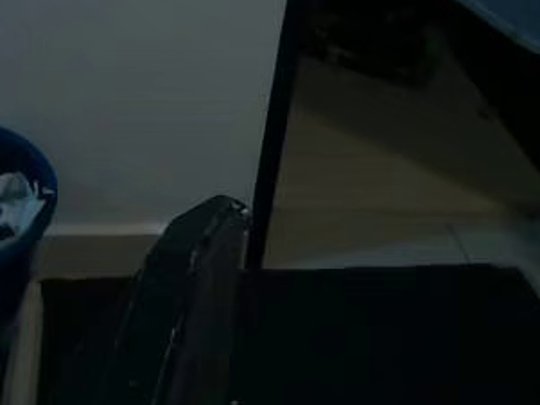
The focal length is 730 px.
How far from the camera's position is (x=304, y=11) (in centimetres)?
93.0

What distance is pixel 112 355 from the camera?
0.077 meters

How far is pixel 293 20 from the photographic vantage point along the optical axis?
3.034 ft

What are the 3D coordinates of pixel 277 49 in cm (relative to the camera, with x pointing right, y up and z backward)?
(0.9, 20.5, -96.1)

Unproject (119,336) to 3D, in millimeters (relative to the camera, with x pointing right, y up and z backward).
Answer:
(-15, -14, -80)

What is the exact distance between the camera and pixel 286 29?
0.939 m

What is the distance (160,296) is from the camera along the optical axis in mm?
83

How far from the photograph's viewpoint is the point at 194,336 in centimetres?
8.1

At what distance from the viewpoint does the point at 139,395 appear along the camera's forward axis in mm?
71

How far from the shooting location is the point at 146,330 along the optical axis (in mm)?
79

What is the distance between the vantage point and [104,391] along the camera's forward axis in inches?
2.88
